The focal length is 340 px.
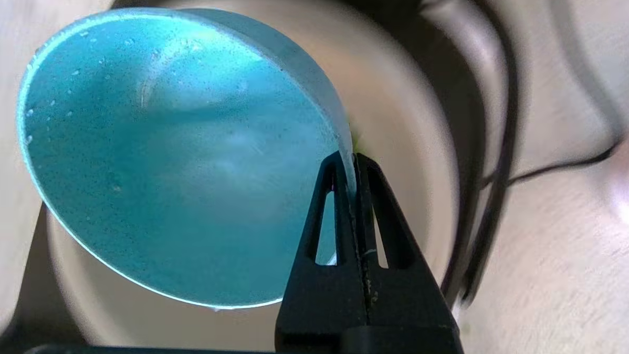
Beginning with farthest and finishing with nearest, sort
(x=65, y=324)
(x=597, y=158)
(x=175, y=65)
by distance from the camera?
(x=597, y=158) → (x=65, y=324) → (x=175, y=65)

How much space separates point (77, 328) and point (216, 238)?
125mm

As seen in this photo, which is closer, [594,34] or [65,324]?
[65,324]

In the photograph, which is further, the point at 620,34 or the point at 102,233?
the point at 620,34

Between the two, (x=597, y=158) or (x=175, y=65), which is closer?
(x=175, y=65)

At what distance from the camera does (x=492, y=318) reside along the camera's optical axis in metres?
0.341

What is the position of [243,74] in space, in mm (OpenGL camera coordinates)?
(-30, 43, -142)

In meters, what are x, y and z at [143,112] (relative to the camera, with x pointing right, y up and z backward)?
(-0.073, 0.027, -0.143)

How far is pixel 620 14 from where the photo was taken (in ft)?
1.138

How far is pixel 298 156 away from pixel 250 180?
28mm

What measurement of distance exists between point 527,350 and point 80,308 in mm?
392

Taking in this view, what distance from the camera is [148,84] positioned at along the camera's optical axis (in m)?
0.136

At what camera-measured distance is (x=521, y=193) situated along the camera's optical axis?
1.136 ft

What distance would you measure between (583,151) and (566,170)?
0.026 metres

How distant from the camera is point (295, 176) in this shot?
0.165 m

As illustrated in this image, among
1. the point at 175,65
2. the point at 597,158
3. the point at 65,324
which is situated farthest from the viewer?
the point at 597,158

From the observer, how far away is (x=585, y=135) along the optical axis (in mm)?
341

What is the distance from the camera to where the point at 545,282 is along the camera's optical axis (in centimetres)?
33.7

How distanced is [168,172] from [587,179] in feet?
1.280

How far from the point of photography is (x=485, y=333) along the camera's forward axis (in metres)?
0.340

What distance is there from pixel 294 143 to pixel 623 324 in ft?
1.268

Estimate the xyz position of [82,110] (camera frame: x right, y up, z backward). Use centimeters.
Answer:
(-8.4, 2.4, -12.1)

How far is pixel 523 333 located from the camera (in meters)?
0.336
